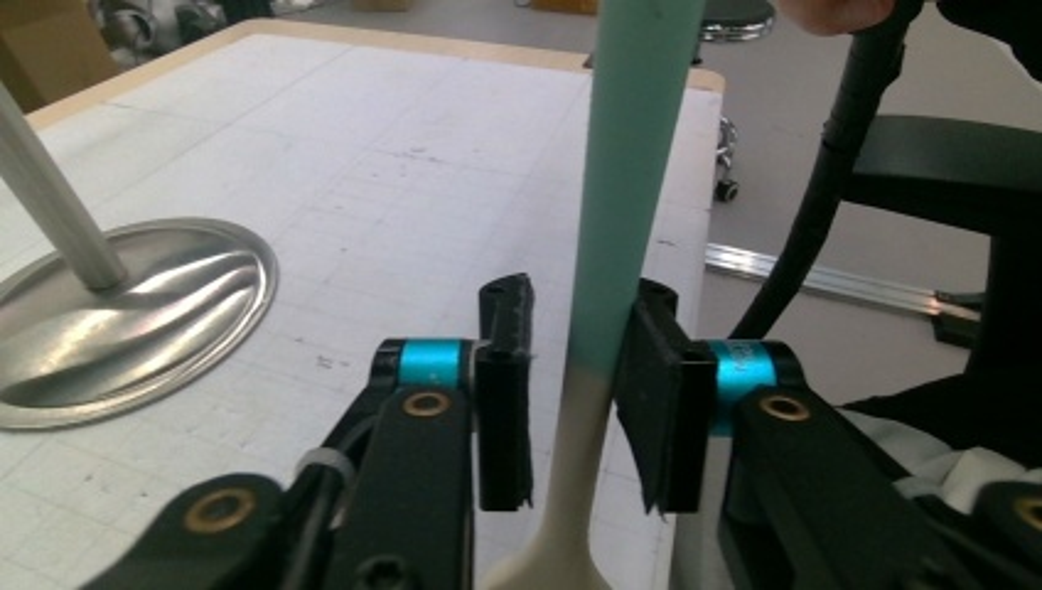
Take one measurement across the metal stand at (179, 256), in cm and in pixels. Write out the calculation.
Real size ≈ 12.3 cm
Edge pixels: (45, 256), (274, 256)
Size in the image = 274 - 45 = 229 px
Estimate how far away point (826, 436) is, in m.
0.064
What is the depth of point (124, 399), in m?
0.227
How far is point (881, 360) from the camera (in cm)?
107.0
